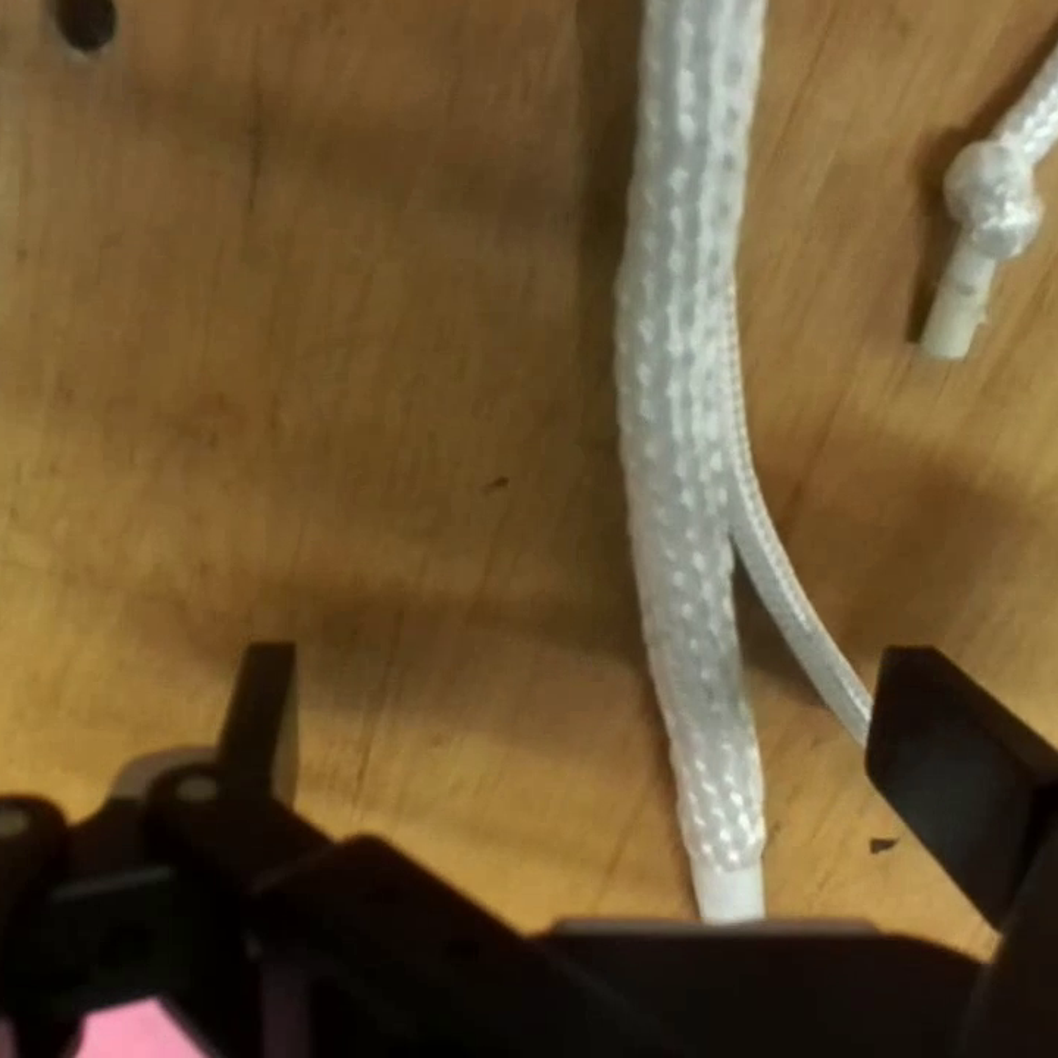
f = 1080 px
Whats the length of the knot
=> around 1.6 centimetres
